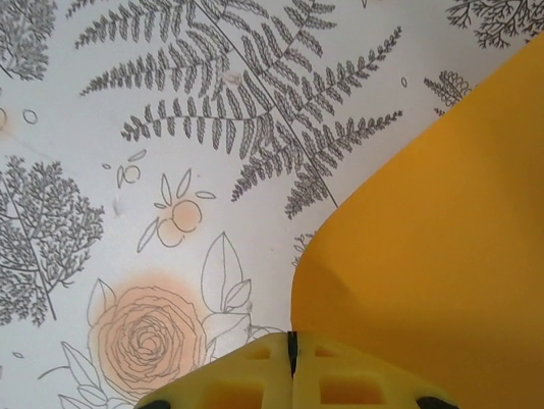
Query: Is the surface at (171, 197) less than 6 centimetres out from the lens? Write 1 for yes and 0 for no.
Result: 0
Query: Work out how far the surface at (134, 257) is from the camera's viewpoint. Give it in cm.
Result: 13.6 centimetres
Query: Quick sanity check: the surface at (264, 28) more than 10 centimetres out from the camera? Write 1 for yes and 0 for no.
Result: 1
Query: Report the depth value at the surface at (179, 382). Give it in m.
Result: 0.069 metres
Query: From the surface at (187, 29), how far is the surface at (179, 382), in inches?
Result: 4.6 inches
